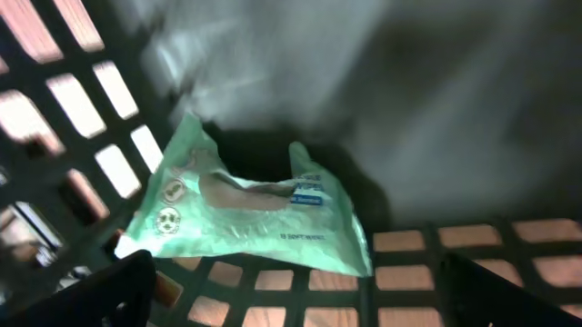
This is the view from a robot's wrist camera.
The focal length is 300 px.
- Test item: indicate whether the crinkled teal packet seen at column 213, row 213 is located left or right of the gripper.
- Left
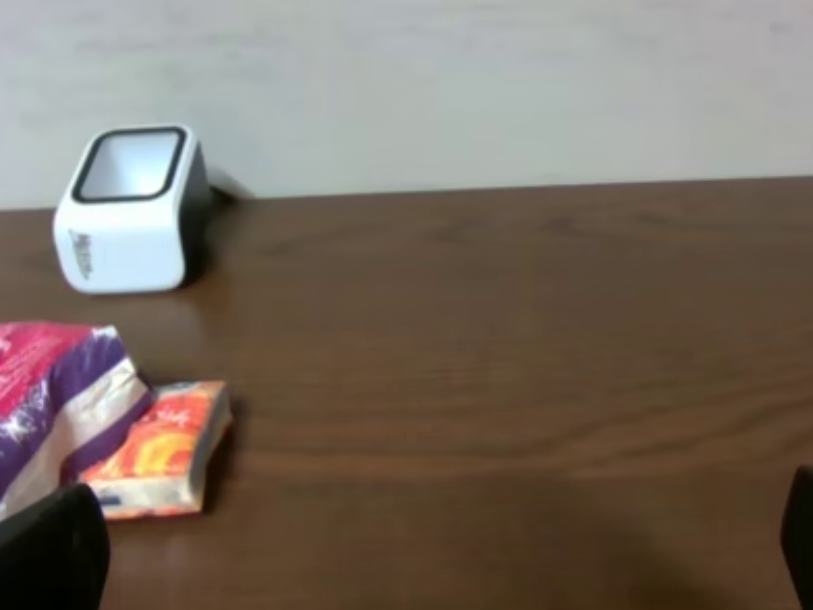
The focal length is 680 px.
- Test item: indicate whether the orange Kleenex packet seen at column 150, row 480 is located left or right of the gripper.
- Left
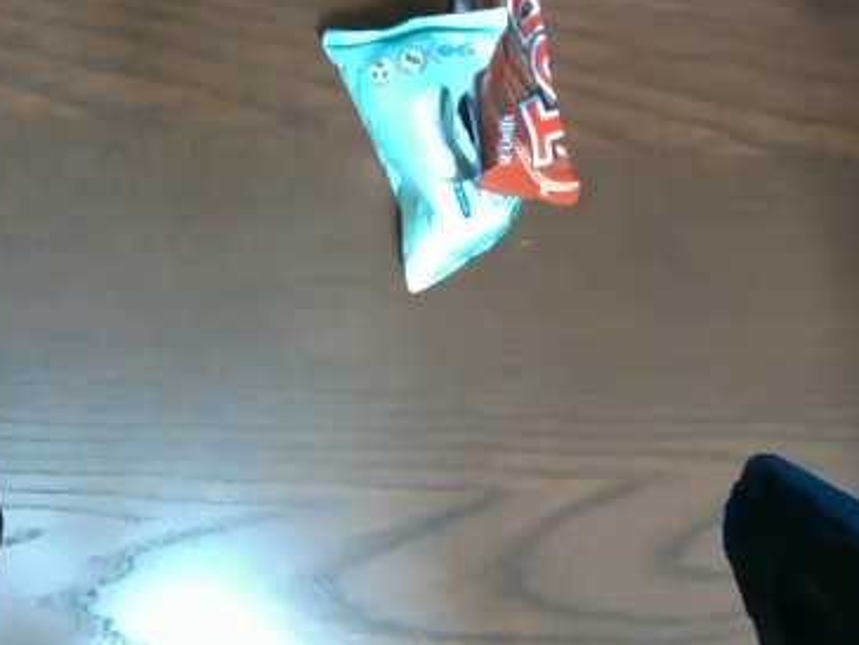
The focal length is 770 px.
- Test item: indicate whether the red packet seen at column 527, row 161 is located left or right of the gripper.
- Right
